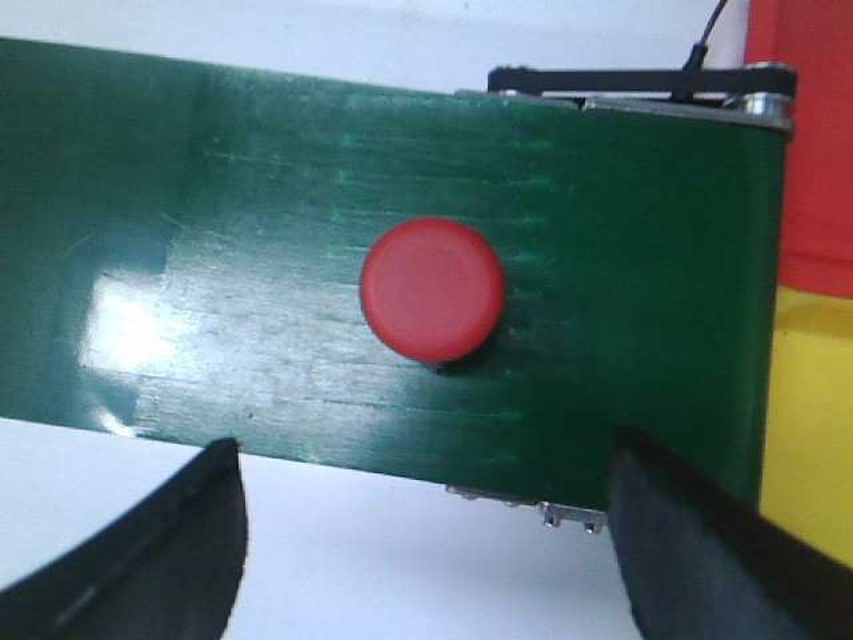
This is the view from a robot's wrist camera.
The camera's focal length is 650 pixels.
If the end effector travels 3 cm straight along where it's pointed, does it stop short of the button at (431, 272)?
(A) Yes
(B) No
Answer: A
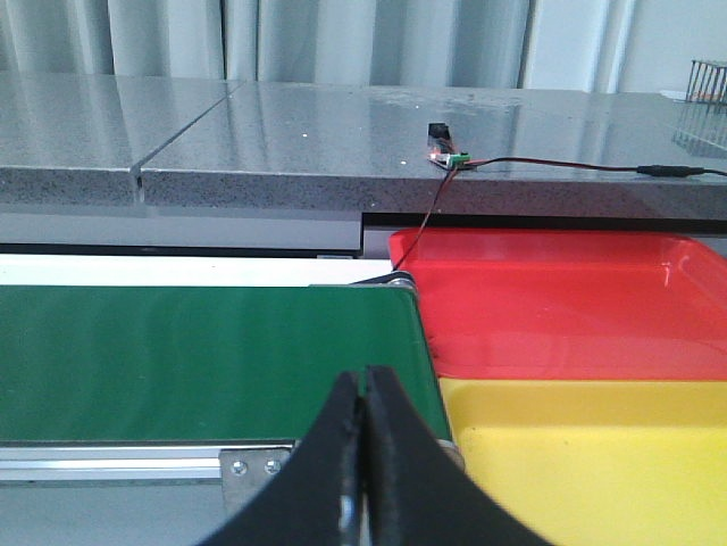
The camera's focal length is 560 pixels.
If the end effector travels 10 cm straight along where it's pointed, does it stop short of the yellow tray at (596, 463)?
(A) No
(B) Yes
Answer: B
